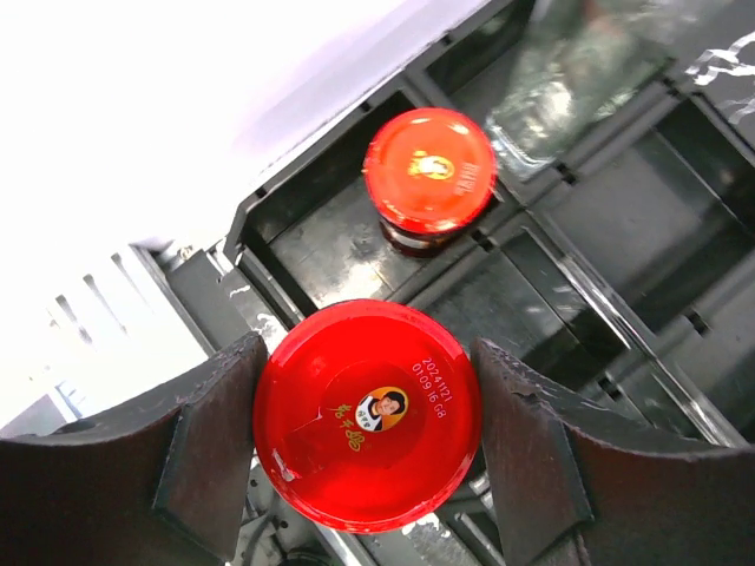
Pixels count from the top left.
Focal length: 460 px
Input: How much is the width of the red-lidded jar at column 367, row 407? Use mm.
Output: 60
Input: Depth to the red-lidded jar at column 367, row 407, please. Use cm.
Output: 12.5
